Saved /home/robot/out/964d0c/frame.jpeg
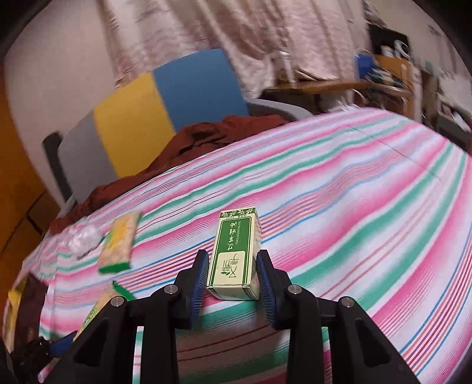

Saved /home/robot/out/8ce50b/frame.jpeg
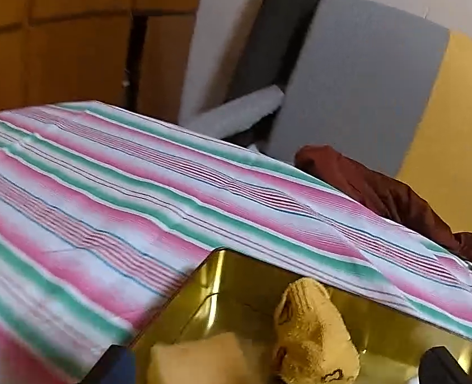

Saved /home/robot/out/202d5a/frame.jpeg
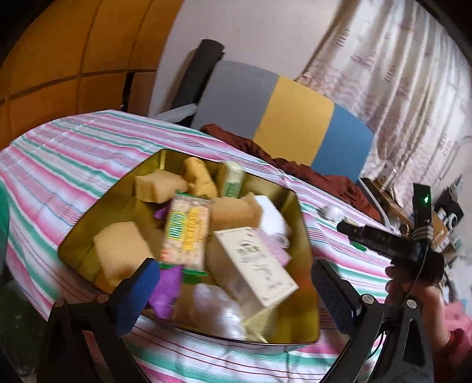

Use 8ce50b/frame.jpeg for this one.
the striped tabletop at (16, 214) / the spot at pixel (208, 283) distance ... 0.239 m.
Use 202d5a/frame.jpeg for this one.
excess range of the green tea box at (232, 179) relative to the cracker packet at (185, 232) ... 0.083 m.
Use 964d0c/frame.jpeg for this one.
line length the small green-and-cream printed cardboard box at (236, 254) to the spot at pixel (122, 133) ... 0.908 m.
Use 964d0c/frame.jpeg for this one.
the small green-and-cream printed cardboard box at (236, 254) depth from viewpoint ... 0.122 m.
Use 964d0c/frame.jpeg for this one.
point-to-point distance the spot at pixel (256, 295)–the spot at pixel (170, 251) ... 0.114 m.
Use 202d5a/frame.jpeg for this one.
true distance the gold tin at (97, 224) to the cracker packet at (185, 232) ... 0.117 m.
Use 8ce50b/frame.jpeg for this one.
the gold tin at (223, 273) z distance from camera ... 0.264 m.
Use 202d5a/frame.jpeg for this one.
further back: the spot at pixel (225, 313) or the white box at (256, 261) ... The white box at (256, 261).
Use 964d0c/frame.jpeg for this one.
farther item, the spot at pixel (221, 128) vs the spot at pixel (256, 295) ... The spot at pixel (221, 128).
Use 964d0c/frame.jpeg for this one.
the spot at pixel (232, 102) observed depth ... 0.784 m.
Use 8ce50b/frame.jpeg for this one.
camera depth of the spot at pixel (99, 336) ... 0.227 m.
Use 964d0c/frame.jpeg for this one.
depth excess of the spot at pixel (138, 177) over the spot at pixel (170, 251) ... 0.210 m.
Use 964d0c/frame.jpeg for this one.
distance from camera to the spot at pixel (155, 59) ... 0.727 m.
